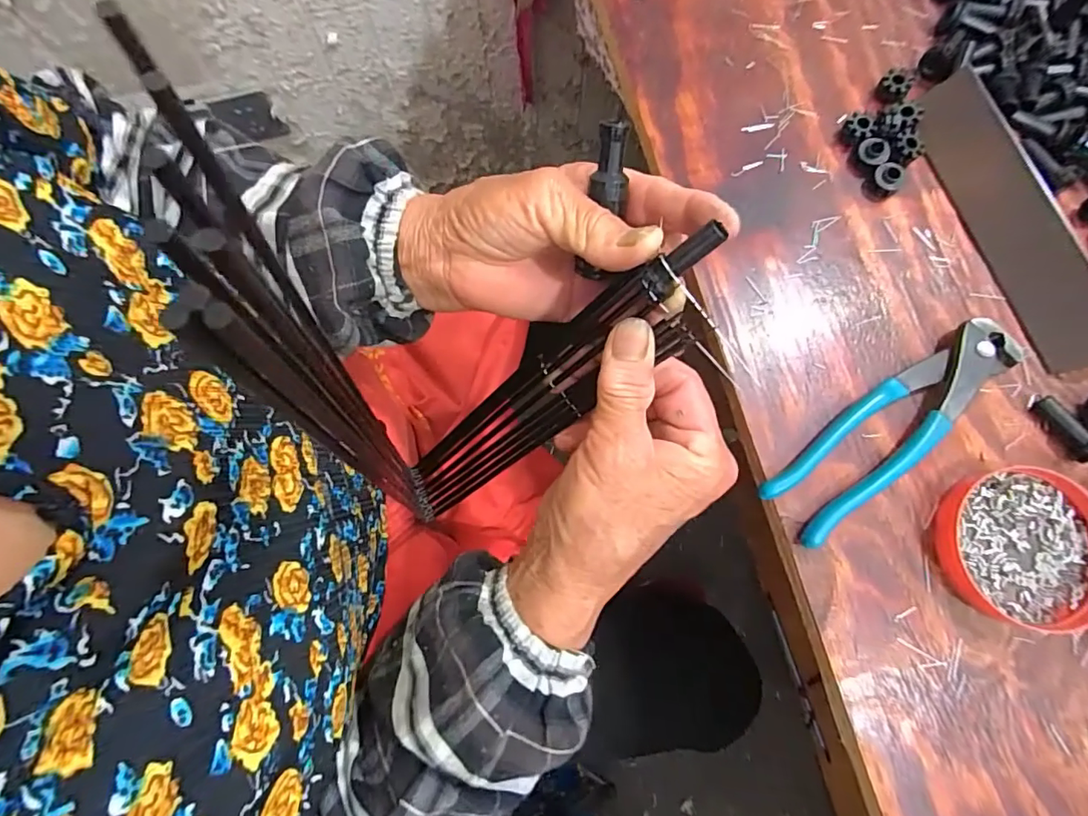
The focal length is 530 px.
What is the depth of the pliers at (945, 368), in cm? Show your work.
Edge pixels: (798, 541), (1023, 351)
True span across the line of sight ~ 16.1 cm
Apparent span = sqrt((1023 - 798)**2 + (541 - 351)**2) = 294 px
Depth = focal length * true span / apparent span = 530 * 16.1 / 294 = 29.0 cm
